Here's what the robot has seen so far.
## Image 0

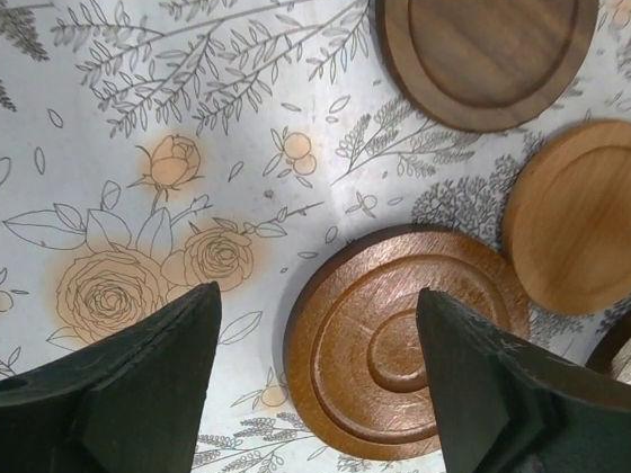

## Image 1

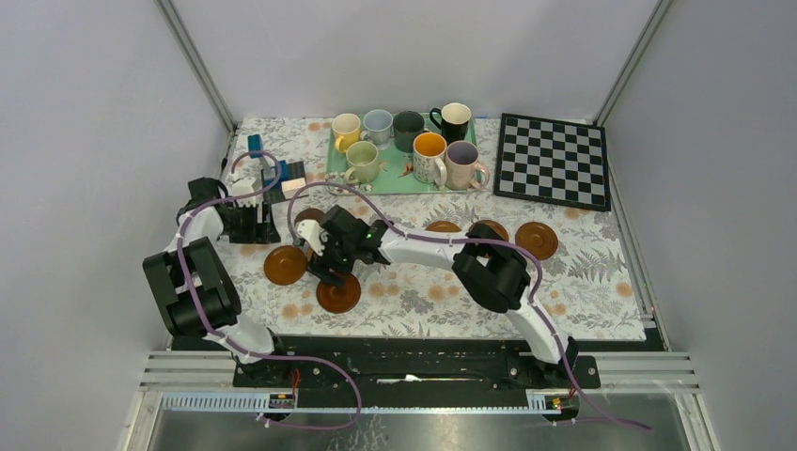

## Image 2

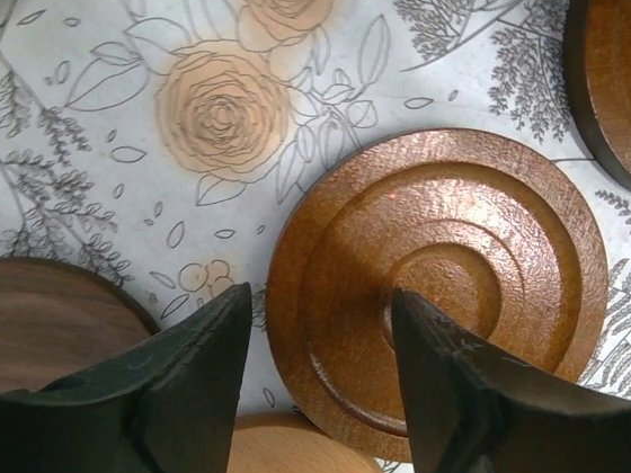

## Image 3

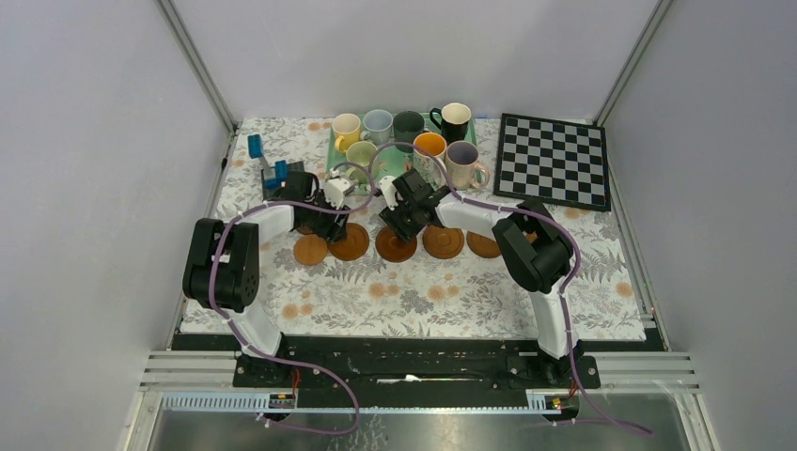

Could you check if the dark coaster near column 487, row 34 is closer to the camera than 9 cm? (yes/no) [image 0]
no

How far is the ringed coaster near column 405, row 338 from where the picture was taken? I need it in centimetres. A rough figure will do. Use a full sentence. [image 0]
The range from the camera to the ringed coaster near column 405, row 338 is 21 cm.

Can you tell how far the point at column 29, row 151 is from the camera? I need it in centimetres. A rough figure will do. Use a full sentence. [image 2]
The point at column 29, row 151 is at a depth of 14 cm.

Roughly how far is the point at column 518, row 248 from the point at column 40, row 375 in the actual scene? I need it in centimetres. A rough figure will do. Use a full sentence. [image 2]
The vector from the point at column 518, row 248 to the point at column 40, row 375 has a length of 15 cm.

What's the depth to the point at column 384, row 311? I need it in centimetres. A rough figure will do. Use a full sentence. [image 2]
Along the camera's viewing axis, the point at column 384, row 311 is 15 cm out.

